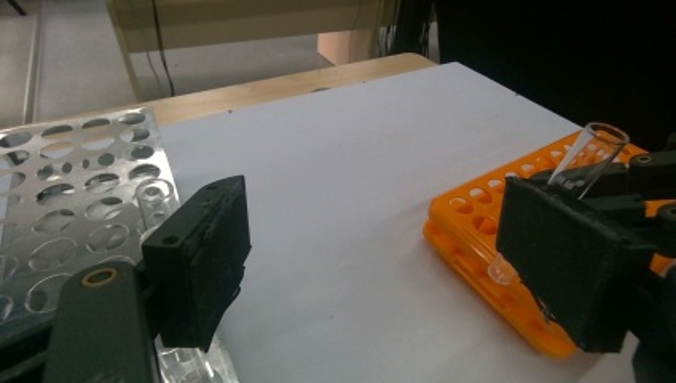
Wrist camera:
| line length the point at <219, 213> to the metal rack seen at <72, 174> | 19 centimetres |
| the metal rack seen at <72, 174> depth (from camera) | 21 centimetres |
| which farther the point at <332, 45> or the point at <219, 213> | The point at <332, 45> |
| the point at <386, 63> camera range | 61 centimetres |
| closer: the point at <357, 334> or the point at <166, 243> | The point at <166, 243> |
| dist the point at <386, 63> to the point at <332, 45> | 161 centimetres |
